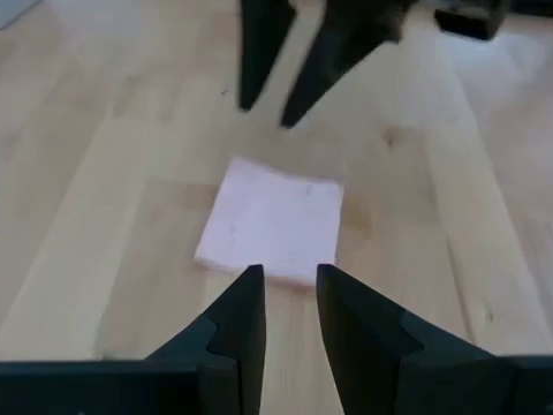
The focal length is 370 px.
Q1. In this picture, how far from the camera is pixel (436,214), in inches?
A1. 9.6 in

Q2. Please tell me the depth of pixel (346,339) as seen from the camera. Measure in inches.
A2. 3.2 in

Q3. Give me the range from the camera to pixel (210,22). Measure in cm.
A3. 34.5 cm

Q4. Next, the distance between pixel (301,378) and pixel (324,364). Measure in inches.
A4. 0.5 in

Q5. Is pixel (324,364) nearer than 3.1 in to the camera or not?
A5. No

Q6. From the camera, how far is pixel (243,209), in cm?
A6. 22.9 cm

